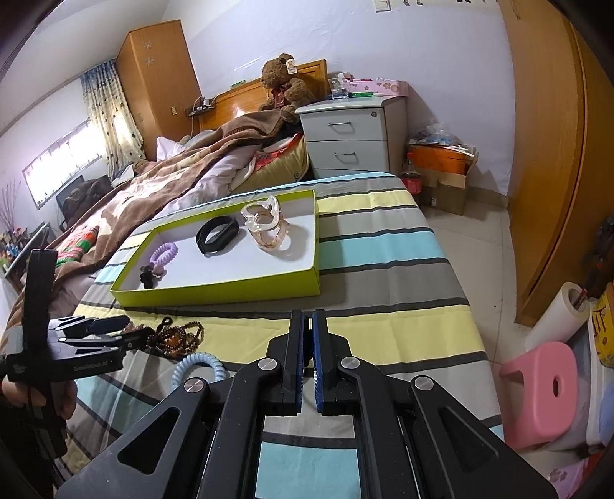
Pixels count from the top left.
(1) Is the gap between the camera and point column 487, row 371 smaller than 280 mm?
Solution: Yes.
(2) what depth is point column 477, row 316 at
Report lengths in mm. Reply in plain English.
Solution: From the viewpoint of this photo, point column 477, row 316 is 615 mm away.
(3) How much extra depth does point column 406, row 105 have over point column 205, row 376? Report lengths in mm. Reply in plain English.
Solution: Point column 406, row 105 is more remote from the camera than point column 205, row 376 by 832 mm.
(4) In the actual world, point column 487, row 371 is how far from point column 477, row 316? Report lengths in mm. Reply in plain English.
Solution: Taking depth into account, point column 487, row 371 and point column 477, row 316 are 680 mm apart.
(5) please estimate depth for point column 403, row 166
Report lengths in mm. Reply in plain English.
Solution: In camera coordinates, point column 403, row 166 has a depth of 1016 mm.
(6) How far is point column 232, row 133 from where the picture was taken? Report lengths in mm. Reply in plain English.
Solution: From the lens, point column 232, row 133 is about 1065 mm away.
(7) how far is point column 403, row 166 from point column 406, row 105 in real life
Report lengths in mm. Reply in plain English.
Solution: The 3D distance between point column 406, row 105 and point column 403, row 166 comes to 388 mm.
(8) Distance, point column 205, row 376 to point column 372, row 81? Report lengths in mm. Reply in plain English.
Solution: From point column 205, row 376 to point column 372, row 81 it is 1280 mm.
